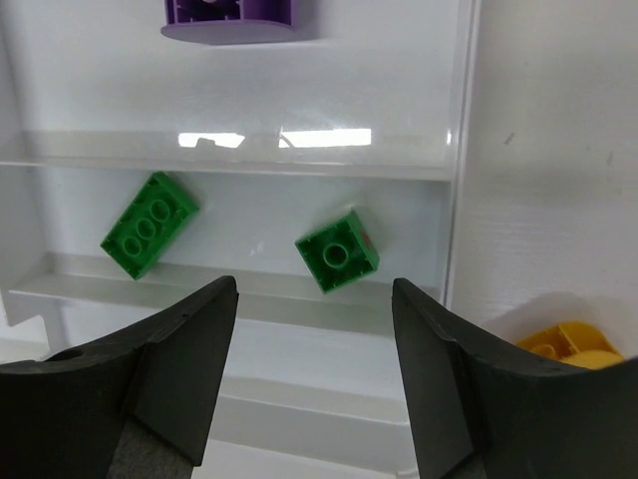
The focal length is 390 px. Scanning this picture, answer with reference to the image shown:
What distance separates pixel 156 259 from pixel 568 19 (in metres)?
0.248

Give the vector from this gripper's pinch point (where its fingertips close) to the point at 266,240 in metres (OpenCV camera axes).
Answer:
(-0.030, -0.017, 0.080)

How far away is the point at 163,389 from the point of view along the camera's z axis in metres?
0.087

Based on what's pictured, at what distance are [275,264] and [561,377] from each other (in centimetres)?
19.8

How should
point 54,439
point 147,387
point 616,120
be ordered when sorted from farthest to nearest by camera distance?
point 616,120, point 147,387, point 54,439

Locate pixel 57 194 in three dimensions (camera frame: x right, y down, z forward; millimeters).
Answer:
(-176, -28, 252)

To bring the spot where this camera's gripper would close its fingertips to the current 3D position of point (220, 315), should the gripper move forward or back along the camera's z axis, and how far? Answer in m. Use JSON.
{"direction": "back", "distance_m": 0.018}

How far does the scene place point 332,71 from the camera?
0.196m

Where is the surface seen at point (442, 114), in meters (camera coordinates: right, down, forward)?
(0.056, -0.060, 0.190)

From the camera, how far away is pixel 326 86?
7.82 inches

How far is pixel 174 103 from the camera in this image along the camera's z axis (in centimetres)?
21.8

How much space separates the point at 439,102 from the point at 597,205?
0.093 meters

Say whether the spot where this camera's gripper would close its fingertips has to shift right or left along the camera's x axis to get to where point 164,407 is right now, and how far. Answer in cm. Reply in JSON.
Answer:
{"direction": "left", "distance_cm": 3.1}

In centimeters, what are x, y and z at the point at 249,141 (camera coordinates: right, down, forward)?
(-4.3, -5.2, 21.5)

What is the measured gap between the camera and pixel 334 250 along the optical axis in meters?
0.203

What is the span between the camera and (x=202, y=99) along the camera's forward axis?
0.214 meters

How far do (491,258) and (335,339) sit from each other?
101 mm

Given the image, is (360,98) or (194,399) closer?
(194,399)

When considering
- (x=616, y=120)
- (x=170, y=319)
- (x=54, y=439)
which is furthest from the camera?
(x=616, y=120)

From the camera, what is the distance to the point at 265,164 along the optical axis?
8.51 inches

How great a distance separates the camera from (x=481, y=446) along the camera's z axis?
6.6 centimetres

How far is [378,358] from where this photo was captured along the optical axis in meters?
0.235

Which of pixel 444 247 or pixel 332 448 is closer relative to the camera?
pixel 444 247

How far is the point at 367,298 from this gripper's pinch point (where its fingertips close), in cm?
8.3

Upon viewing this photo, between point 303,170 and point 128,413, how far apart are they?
0.156m

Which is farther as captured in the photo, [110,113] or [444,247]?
[110,113]

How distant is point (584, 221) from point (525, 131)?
54mm
